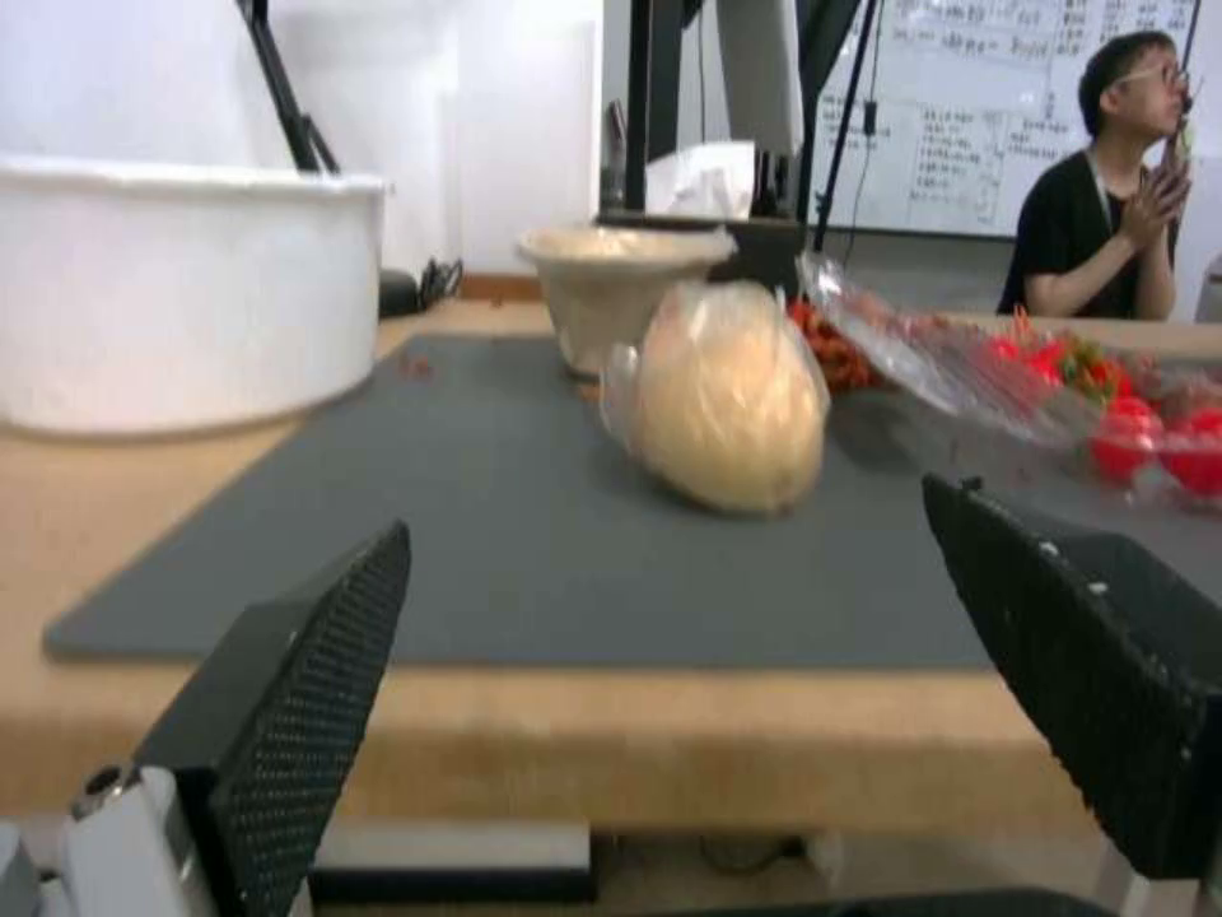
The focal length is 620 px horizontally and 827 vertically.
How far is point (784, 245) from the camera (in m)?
0.67
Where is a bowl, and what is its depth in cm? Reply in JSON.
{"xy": [605, 278], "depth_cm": 36.3}
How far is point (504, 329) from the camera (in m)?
0.58
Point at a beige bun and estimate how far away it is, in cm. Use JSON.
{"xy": [732, 396], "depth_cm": 23.0}
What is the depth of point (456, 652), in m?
0.17
